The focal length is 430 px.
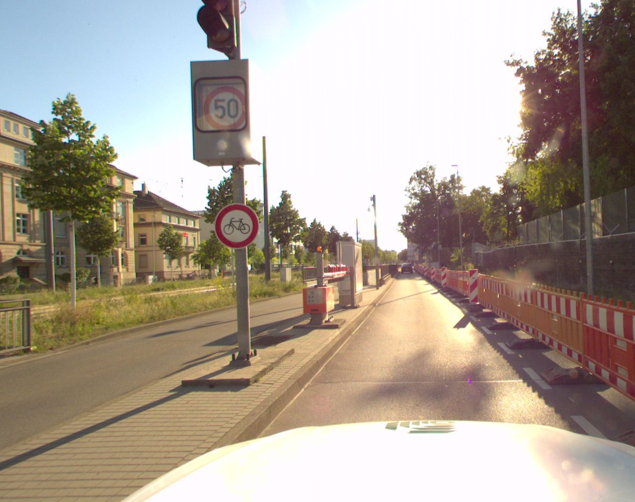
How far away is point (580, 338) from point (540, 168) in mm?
42480

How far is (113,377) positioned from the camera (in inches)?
266

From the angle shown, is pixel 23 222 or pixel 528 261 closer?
pixel 528 261

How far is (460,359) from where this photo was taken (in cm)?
638

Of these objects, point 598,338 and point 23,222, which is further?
point 23,222

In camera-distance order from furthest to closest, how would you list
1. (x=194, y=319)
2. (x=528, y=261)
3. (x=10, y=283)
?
(x=10, y=283) → (x=528, y=261) → (x=194, y=319)

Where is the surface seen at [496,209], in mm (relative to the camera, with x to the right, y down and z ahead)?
(28842, -6670, 63829)

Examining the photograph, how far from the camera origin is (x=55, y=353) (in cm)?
896

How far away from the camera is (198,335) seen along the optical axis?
10392 mm

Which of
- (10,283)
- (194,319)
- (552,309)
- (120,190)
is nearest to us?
(552,309)

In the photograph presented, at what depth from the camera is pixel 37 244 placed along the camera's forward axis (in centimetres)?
5688

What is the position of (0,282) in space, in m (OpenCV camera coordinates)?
(-29.31, 3.07, 49.26)

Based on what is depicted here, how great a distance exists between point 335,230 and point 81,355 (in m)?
43.7

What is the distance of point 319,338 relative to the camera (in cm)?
814

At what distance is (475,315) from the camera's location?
1135cm

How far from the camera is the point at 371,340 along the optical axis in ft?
28.1

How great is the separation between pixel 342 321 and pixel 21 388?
5453mm

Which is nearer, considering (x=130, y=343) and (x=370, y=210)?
(x=130, y=343)

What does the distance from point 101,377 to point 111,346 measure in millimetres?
2772

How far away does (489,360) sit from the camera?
6.32 metres

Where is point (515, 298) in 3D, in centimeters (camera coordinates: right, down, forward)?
(423, 99, 839)

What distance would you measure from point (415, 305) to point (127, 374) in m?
10.3

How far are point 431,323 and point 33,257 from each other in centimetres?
5682
